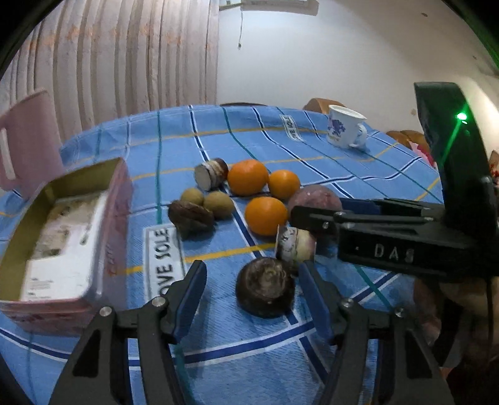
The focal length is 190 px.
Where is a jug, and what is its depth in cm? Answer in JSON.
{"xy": [345, 125], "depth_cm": 38.5}
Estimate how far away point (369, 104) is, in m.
1.927
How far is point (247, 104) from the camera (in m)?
2.059
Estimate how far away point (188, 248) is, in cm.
15.6
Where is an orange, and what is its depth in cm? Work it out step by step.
Location: (265, 212)
Opposite edges: (266, 196), (266, 235)
Apparent span = 235 - 196 = 39 px
Real span: about 3.4 cm
Distance from the camera = focal length * real span / apparent span = 190 * 3.4 / 39 = 16.6 cm
